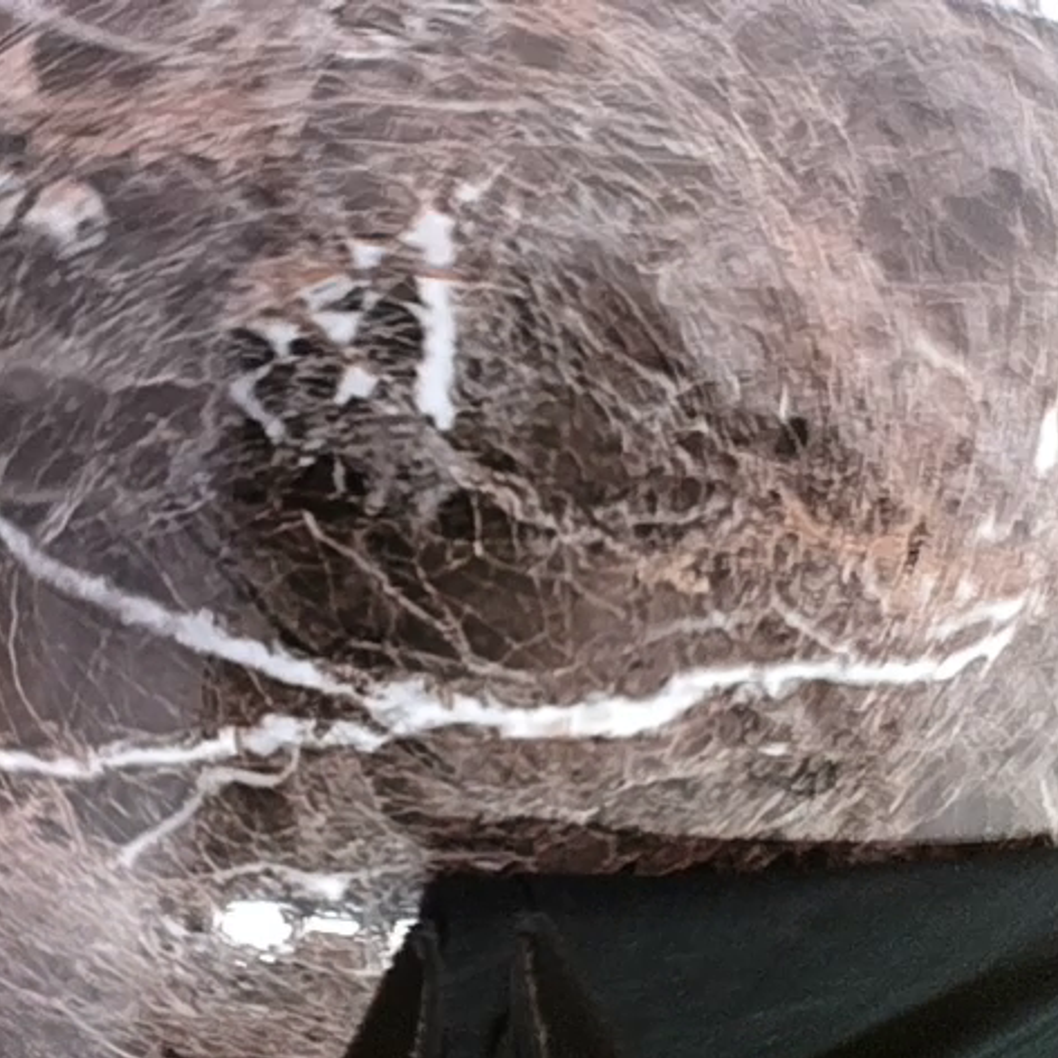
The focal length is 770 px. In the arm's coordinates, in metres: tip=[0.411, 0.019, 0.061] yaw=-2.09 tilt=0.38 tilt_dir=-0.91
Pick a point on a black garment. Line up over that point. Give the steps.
Black garment: at (1045, 962)
Where the gripper would land: (439, 813)
Offset right in the image ≈ 0.179 m
Offset up in the image ≈ -0.082 m
Image right, in the arm's axes = (cos(yaw), sin(yaw)) = (cos(-2.09), sin(-2.09)) = (-0.496, -0.868)
Image up, in the arm's axes = (-sin(yaw), cos(yaw)) = (0.868, -0.496)
Move = offset right × image right + offset up × image up = 0.179 × (-0.496, -0.868) + (-0.082) × (0.868, -0.496) = (-0.160, -0.115) m
Goal = tip + move = (0.411, 0.019) + (-0.160, -0.115) = (0.251, -0.096) m
Distance to move = √((-0.160)² + (-0.115)²) = 0.197 m
Lined up to begin with (within 0.02 m)? 0.197 ≥ 0.02, so no
